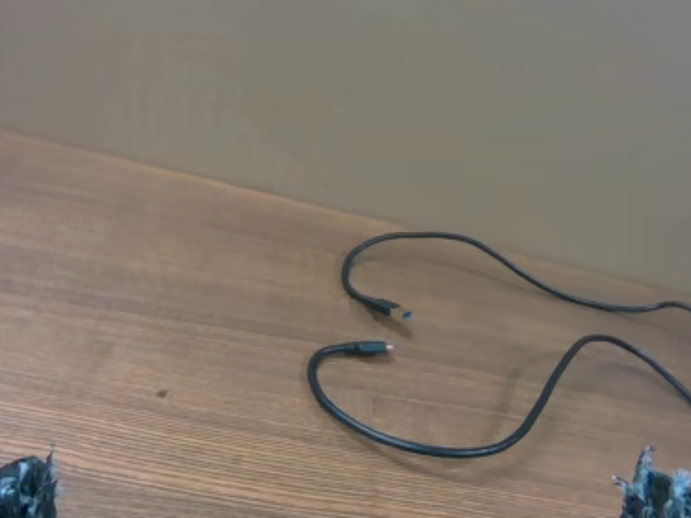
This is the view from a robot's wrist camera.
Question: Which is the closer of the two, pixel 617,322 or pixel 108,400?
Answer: Pixel 108,400

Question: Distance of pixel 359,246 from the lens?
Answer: 55.7 centimetres

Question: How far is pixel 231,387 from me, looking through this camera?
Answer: 35.6 centimetres

